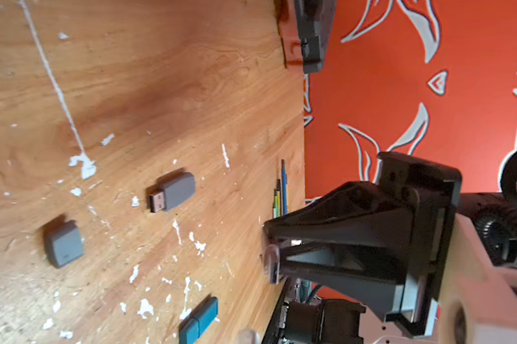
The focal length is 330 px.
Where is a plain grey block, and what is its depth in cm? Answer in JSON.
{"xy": [63, 241], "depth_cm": 15.5}
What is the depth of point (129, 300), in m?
0.210
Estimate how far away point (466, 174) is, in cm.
67.7
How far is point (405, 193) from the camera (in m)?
0.212
